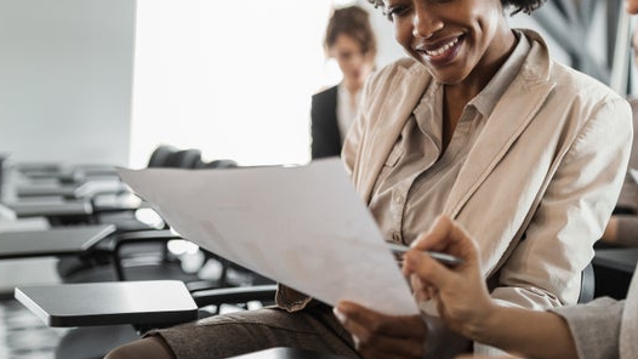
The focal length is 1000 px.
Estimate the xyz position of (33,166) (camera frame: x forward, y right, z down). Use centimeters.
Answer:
(699, -196, -9)

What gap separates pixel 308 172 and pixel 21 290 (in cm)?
90

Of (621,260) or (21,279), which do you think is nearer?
(621,260)

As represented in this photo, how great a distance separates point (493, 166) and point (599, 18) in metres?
7.28

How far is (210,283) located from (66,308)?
1.71m

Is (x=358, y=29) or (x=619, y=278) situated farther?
(x=358, y=29)

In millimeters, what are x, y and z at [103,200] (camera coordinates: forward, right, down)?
(7488, -1589, 157)

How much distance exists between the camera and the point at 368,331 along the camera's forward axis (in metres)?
1.32

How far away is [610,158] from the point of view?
168 cm

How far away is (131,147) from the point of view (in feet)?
26.1

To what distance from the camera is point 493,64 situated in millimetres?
1856

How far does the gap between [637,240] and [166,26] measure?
5749 millimetres

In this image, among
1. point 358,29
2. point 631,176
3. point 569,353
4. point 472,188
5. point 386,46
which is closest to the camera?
point 569,353

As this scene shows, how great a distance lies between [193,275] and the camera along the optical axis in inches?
155

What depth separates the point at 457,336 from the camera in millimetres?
1410

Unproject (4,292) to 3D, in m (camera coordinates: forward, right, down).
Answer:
(7.04, -2.17, 0.79)

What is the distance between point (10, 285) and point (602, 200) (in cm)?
606

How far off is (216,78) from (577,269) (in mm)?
6808

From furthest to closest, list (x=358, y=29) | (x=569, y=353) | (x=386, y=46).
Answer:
1. (x=386, y=46)
2. (x=358, y=29)
3. (x=569, y=353)

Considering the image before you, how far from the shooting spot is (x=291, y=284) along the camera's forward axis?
135 centimetres

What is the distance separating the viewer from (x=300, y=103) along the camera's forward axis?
8538 millimetres

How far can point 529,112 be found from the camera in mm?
1668

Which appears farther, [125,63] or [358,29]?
[125,63]
